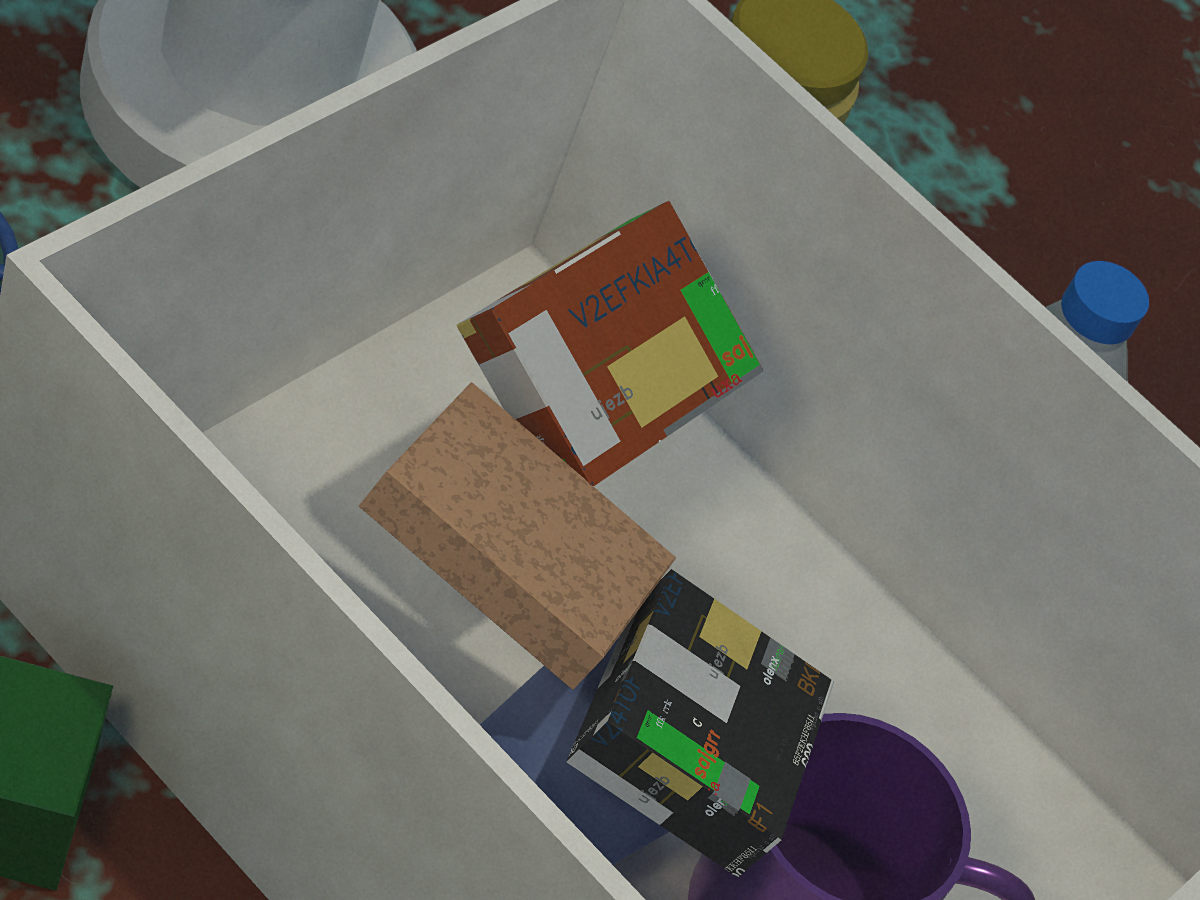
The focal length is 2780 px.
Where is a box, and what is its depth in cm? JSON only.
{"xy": [613, 345], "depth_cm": 97.8}
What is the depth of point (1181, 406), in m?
1.234
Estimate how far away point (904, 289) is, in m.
1.038
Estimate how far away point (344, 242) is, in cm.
104.8
